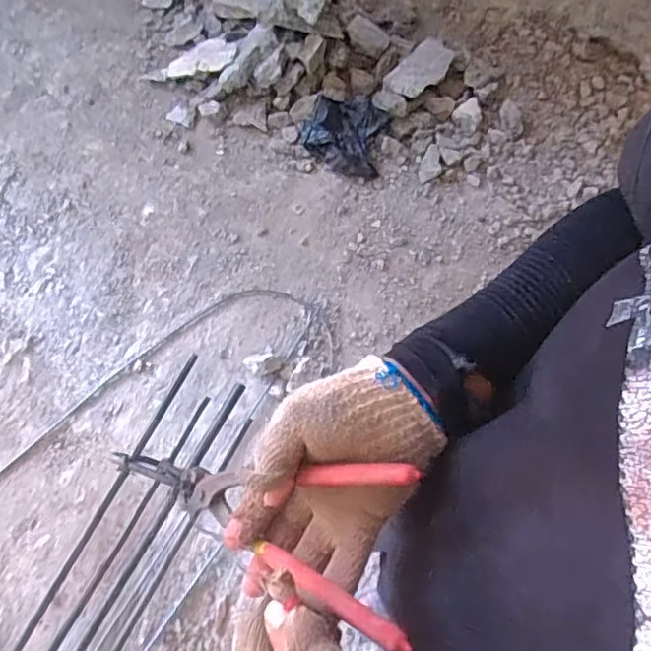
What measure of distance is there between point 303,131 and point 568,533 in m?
1.62

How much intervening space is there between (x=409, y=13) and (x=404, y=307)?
43.64 inches

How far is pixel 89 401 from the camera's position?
150.7 centimetres

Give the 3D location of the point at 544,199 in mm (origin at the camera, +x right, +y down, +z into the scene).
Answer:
(678, -391, 1761)

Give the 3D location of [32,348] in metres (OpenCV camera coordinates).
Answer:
(-0.760, 0.056, 1.546)

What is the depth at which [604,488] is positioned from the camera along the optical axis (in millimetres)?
246

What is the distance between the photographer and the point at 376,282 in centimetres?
164.7

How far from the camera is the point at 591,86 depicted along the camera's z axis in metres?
1.99

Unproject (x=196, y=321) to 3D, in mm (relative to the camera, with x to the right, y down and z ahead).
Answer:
(-343, -13, 1568)

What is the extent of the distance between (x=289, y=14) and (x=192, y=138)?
0.47 meters

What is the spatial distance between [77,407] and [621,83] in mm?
2046

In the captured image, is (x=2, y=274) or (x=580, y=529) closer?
(x=580, y=529)

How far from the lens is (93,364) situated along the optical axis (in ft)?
5.05

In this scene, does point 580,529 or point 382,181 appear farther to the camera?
point 382,181

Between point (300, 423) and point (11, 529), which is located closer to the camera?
point (300, 423)

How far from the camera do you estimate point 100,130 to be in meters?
1.80

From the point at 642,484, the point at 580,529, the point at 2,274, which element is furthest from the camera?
the point at 2,274

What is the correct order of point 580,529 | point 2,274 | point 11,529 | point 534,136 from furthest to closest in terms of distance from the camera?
1. point 534,136
2. point 2,274
3. point 11,529
4. point 580,529

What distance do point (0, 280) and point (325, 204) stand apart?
3.034 feet

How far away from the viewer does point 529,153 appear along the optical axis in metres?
1.82

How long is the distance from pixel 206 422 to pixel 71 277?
57.2cm

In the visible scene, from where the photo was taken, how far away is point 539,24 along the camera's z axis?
207.3 cm

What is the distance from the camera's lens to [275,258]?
65.29 inches
